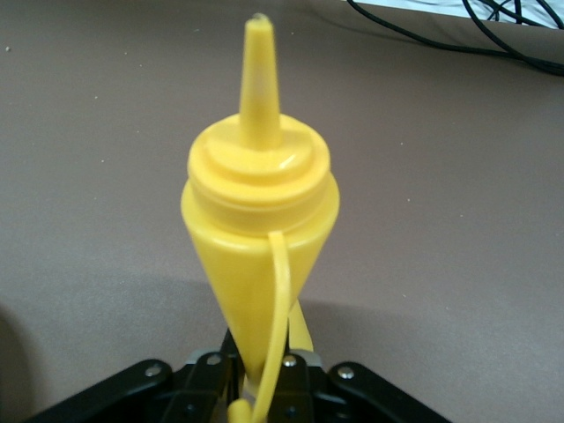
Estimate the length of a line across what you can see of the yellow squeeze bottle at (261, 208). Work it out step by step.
Physical size ≈ 4.6 cm
Edge pixels: (191, 236), (334, 181)
Apparent size = sqrt((334 - 191)^2 + (236 - 181)^2) = 153 px
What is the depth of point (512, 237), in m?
0.242
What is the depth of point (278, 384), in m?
0.107
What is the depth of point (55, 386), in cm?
19.2
